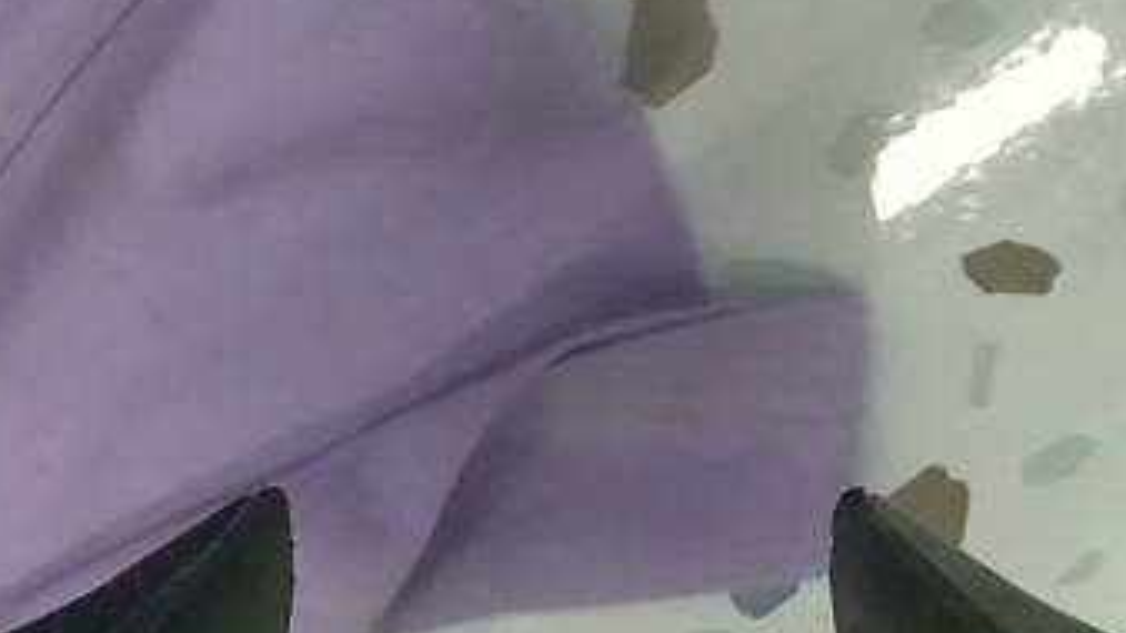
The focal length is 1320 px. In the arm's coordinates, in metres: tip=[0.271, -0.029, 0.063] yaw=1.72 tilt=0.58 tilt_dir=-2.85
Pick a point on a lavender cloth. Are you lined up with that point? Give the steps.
Lavender cloth: pixel (34, 118)
Going straight down, the gripper lands at: (593, 378)
Offset right in the picture ≈ -0.083 m
Offset up in the picture ≈ 0.040 m
Picture right, in the arm's axes = (cos(yaw), sin(yaw)) = (cos(1.72), sin(1.72)) = (-0.149, 0.989)
Picture up, in the arm's axes = (-sin(yaw), cos(yaw)) = (-0.989, -0.149)
Move = offset right × picture right + offset up × picture up = -0.083 × (-0.149, 0.989) + 0.040 × (-0.989, -0.149) = (-0.027, -0.088) m
New position = tip + move = (0.271, -0.029) + (-0.027, -0.088) = (0.244, -0.117) m
Length of the move = √((-0.027)² + (-0.088)²) = 0.092 m
Lined up (within 0.02 m)? 0.092 ≥ 0.02, so no
